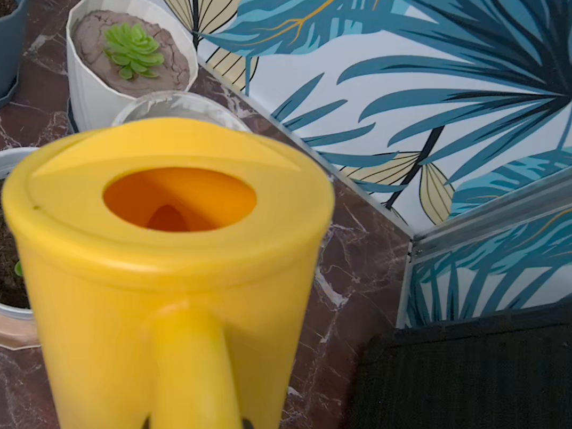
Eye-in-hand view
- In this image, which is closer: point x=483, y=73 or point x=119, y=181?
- Point x=119, y=181
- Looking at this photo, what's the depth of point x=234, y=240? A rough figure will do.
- 8 cm
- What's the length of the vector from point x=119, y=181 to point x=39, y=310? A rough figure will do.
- 4 cm
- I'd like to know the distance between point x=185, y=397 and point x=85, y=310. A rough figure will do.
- 3 cm
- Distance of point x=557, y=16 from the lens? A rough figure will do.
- 49 cm
